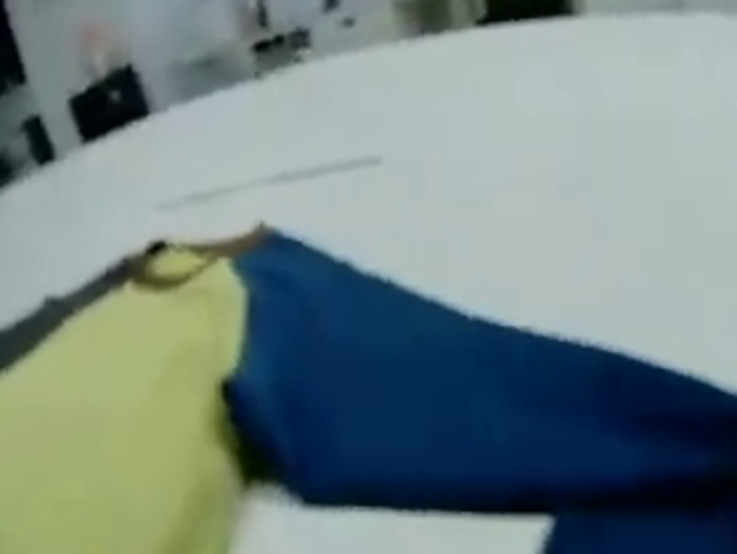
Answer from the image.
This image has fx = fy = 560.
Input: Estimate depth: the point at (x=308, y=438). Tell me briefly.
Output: The depth is 229 millimetres.
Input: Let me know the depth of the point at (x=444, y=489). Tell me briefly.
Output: Estimated at 185 millimetres.
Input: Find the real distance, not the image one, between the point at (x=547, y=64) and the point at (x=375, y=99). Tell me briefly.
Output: About 219 millimetres apart.
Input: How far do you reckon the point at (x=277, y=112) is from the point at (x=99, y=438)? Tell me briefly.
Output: Looks like 604 millimetres.
